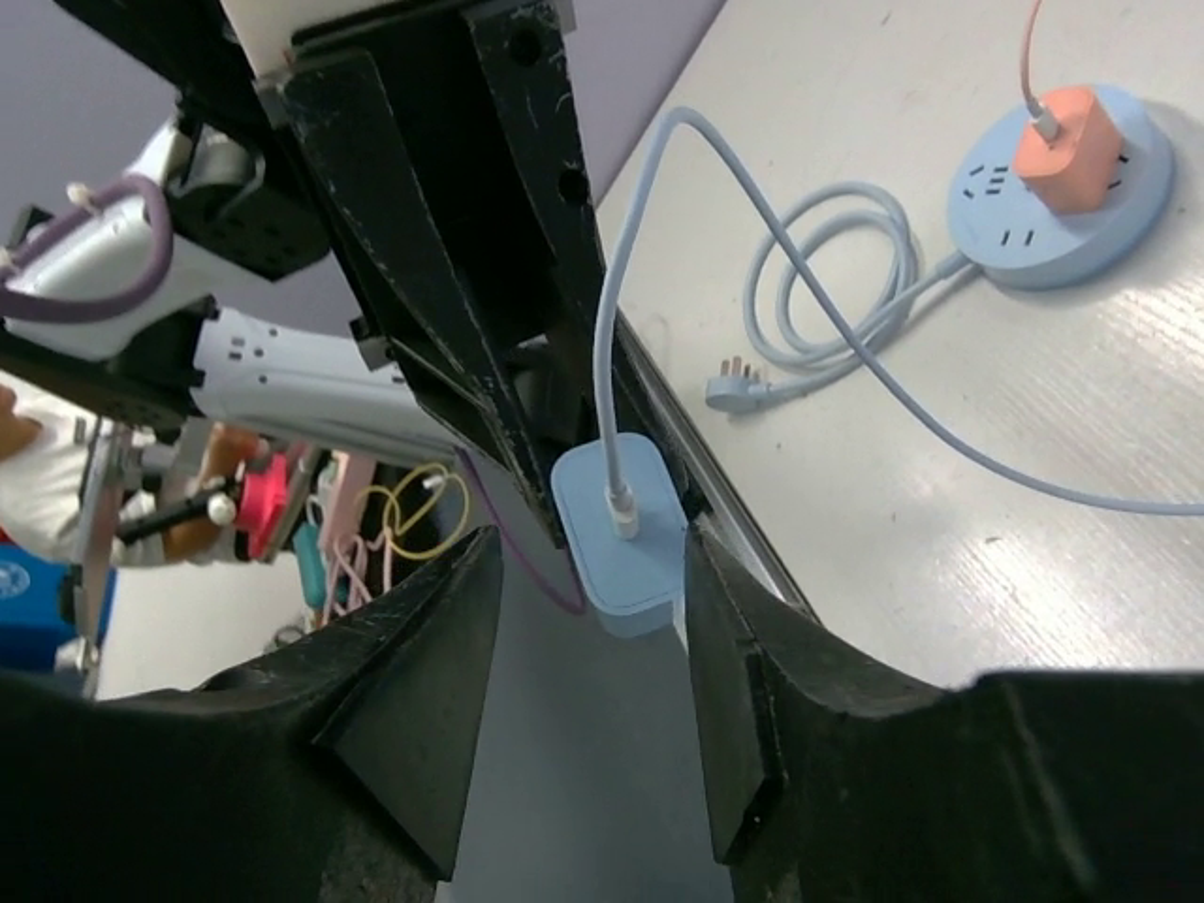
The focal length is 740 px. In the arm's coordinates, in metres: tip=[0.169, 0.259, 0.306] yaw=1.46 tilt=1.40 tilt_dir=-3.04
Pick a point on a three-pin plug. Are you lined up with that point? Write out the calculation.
Three-pin plug: pixel (734, 390)
Where the gripper would land if it went straight down: (1148, 669)
Error right in the picture ~ -0.198 m
Error up in the picture ~ 0.210 m
Picture right, in the arm's axes = (cos(yaw), sin(yaw)) = (cos(1.46), sin(1.46)) = (0.111, 0.994)
Picture up, in the arm's axes = (-sin(yaw), cos(yaw)) = (-0.994, 0.111)
Move = error right * picture right + error up * picture up = -0.198 * (0.111, 0.994) + 0.210 * (-0.994, 0.111) = (-0.231, -0.174) m
Goal = tip + move = (0.169, 0.259) + (-0.231, -0.174) = (-0.062, 0.085) m
Distance to move = sqrt((-0.231)**2 + (-0.174)**2) = 0.289 m
Lined up (within 0.02 m)? 0.289 >= 0.02, so no
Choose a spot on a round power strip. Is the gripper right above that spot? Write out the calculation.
Round power strip: pixel (1129, 217)
Where the gripper would land if it went straight down: (1148, 669)
Error right in the picture ~ 0.051 m, after correcting for the viewing angle (in raw pixels, the point is left of the landing spot)
Error up in the picture ~ 0.202 m
Picture right, in the arm's axes = (cos(yaw), sin(yaw)) = (cos(1.46), sin(1.46)) = (0.111, 0.994)
Picture up, in the arm's axes = (-sin(yaw), cos(yaw)) = (-0.994, 0.111)
Move = error right * picture right + error up * picture up = 0.051 * (0.111, 0.994) + 0.202 * (-0.994, 0.111) = (-0.195, 0.073) m
Goal = tip + move = (0.169, 0.259) + (-0.195, 0.073) = (-0.026, 0.332) m
Distance to move = sqrt((-0.195)**2 + 0.073**2) = 0.208 m
Lined up (within 0.02 m)? 0.208 >= 0.02, so no
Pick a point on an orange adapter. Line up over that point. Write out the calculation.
Orange adapter: pixel (1069, 151)
Where the gripper would land if it went straight down: (1148, 669)
Error right in the picture ~ 0.049 m, after correcting for the viewing angle (in raw pixels, the point is left of the landing spot)
Error up in the picture ~ 0.214 m
Picture right, in the arm's axes = (cos(yaw), sin(yaw)) = (cos(1.46), sin(1.46)) = (0.111, 0.994)
Picture up, in the arm's axes = (-sin(yaw), cos(yaw)) = (-0.994, 0.111)
Move = error right * picture right + error up * picture up = 0.049 * (0.111, 0.994) + 0.214 * (-0.994, 0.111) = (-0.207, 0.072) m
Goal = tip + move = (0.169, 0.259) + (-0.207, 0.072) = (-0.038, 0.331) m
Distance to move = sqrt((-0.207)**2 + 0.072**2) = 0.219 m
Lined up before the move (within 0.02 m)? 0.219 >= 0.02, so no
